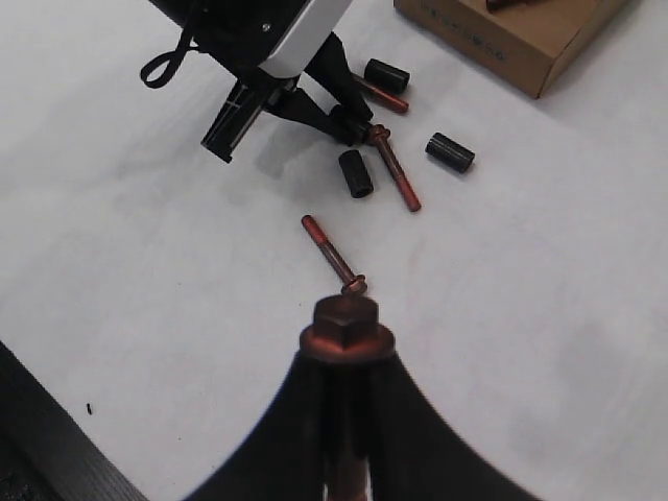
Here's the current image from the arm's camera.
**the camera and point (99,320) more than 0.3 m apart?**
yes

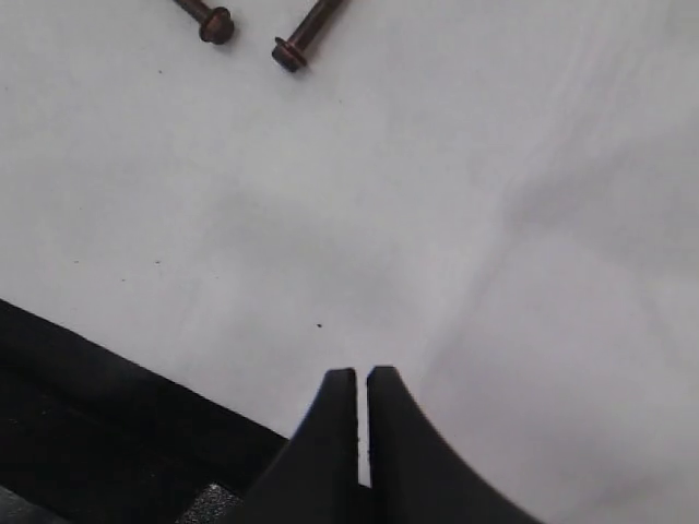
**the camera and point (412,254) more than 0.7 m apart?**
no

